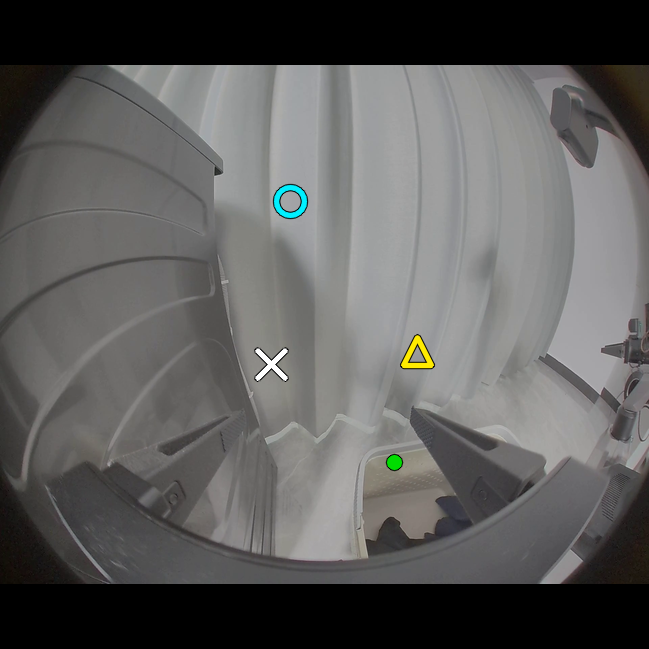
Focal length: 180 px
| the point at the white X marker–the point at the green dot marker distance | 40.9 cm |
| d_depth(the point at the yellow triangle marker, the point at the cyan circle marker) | 21.7 cm |
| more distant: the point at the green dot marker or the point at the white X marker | the point at the white X marker |
